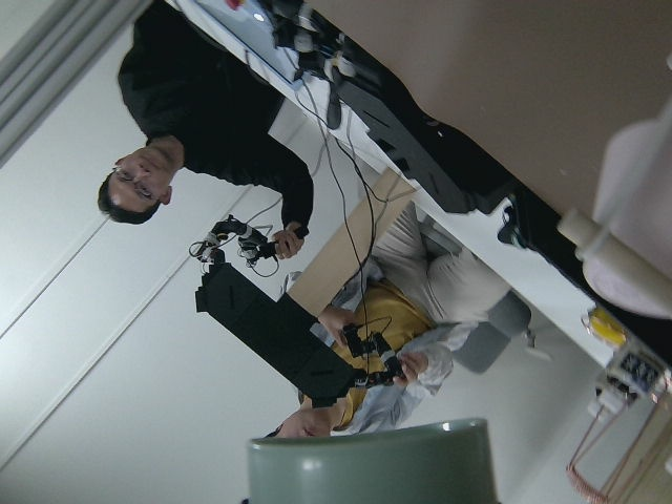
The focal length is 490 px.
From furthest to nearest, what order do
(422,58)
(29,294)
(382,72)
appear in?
(29,294), (382,72), (422,58)

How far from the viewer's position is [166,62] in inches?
58.87

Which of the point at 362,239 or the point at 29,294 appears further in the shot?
the point at 29,294

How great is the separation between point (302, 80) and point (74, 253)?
1969 millimetres

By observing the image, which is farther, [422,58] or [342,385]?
[342,385]

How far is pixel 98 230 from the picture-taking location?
2494 millimetres

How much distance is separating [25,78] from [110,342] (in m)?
2.27

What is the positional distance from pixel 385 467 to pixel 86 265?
271.2 cm

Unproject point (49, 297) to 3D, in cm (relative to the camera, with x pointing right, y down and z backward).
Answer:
(-146.5, 21.8, -249.1)

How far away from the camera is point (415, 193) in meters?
1.17

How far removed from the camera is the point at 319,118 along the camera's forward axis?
120.7 centimetres

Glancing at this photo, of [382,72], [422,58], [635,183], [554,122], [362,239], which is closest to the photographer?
[635,183]

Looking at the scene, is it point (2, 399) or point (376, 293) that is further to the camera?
point (2, 399)

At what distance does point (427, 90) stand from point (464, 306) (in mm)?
1197

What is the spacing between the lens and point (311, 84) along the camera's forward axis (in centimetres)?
101.8

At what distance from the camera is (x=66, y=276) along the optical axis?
249.6 centimetres

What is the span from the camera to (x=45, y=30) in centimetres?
51.3

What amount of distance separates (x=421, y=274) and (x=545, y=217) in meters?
1.15

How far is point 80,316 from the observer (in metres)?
2.51

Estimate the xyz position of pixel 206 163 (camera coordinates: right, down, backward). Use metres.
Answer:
(-0.433, -0.306, -1.627)

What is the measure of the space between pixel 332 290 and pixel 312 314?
0.251ft

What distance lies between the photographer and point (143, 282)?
2537mm

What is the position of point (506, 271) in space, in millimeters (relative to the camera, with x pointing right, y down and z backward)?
(465, 45, -1336)
